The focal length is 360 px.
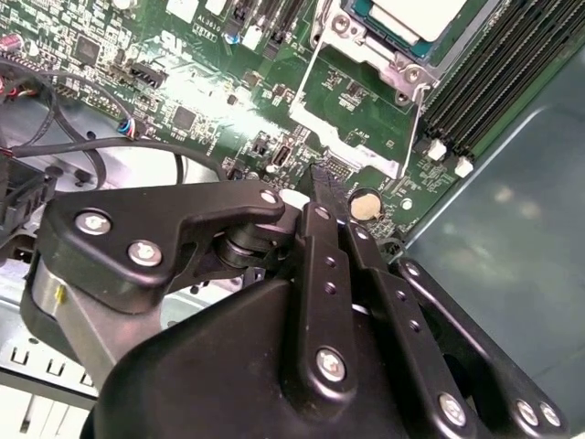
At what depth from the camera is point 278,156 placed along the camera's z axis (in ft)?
0.68

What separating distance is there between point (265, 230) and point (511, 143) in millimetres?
169

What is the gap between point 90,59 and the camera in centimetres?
19.2

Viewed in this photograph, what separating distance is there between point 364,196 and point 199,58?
0.12 meters

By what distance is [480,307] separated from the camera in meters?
0.17

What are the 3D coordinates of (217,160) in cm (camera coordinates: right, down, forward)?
(-4.5, -3.5, 22.2)

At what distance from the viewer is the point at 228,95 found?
0.20m

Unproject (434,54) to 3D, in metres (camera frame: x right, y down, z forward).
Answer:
(0.075, -0.085, 0.187)

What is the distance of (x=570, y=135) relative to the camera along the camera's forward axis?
6.75 inches

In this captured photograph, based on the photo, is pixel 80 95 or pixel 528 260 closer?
pixel 528 260

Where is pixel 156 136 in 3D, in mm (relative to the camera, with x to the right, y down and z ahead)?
(-80, -48, 215)

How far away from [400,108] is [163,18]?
134 mm

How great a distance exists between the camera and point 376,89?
199 mm

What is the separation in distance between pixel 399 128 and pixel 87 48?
176mm

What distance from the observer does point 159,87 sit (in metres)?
0.20

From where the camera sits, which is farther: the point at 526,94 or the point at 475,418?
the point at 526,94

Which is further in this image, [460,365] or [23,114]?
[23,114]

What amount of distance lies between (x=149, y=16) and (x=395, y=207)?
0.585ft

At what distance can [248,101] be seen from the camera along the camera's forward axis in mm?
203

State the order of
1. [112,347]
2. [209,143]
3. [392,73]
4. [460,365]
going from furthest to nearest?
[209,143] → [392,73] → [460,365] → [112,347]

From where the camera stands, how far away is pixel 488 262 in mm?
182

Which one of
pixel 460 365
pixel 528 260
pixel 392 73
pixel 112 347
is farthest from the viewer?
pixel 392 73

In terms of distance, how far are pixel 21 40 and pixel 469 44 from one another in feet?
0.76
